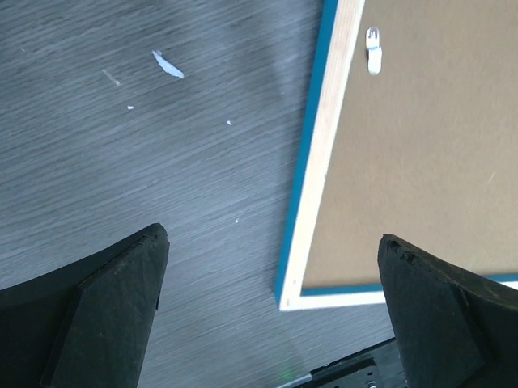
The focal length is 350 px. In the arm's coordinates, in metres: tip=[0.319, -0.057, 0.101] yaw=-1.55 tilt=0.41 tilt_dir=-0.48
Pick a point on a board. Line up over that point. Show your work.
Board: at (460, 158)
Where the gripper would land: (246, 155)
Error right in the picture: about 0.158 m
Error up in the picture: about -0.012 m
Picture right, in the arm's axes = (cos(yaw), sin(yaw)) = (cos(-1.55), sin(-1.55)) = (0.021, -1.000)
Picture up, in the arm's axes = (-sin(yaw), cos(yaw)) = (1.000, 0.021)
Move = error right * picture right + error up * picture up = 0.158 * (0.021, -1.000) + (-0.012) * (1.000, 0.021) = (-0.009, -0.158) m
New position = tip + move = (0.319, -0.057) + (-0.009, -0.158) = (0.310, -0.215) m
Length of the move = sqrt((-0.009)^2 + (-0.158)^2) = 0.158 m
Lined up before the move (within 0.02 m)? 0.158 >= 0.02, so no
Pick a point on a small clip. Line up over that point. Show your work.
Small clip: at (372, 32)
Where the gripper would land: (246, 155)
Error right in the picture: about 0.075 m
Error up in the picture: about 0.072 m
Picture right, in the arm's axes = (cos(yaw), sin(yaw)) = (cos(-1.55), sin(-1.55)) = (0.021, -1.000)
Picture up, in the arm's axes = (-sin(yaw), cos(yaw)) = (1.000, 0.021)
Move = error right * picture right + error up * picture up = 0.075 * (0.021, -1.000) + 0.072 * (1.000, 0.021) = (0.074, -0.073) m
New position = tip + move = (0.319, -0.057) + (0.074, -0.073) = (0.393, -0.130) m
Length of the move = sqrt(0.074^2 + (-0.073)^2) = 0.104 m
Lined up before the move (within 0.02 m)? 0.104 >= 0.02, so no
